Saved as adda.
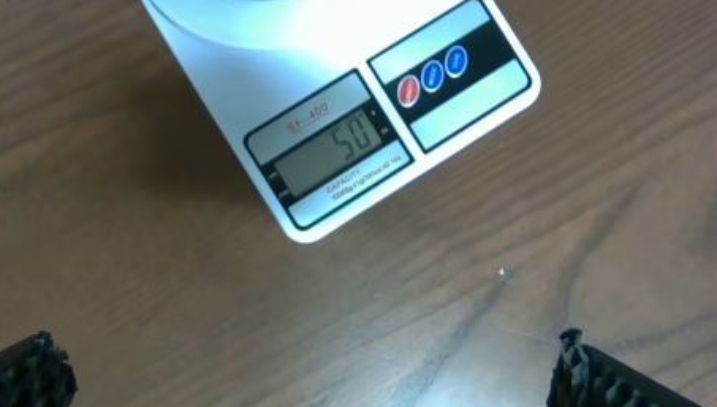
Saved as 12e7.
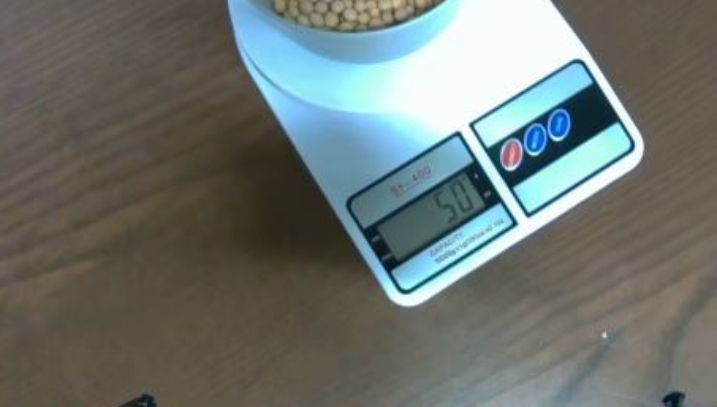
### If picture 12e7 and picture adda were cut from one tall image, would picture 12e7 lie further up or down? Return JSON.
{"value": "up"}

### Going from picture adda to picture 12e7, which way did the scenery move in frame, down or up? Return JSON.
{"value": "down"}

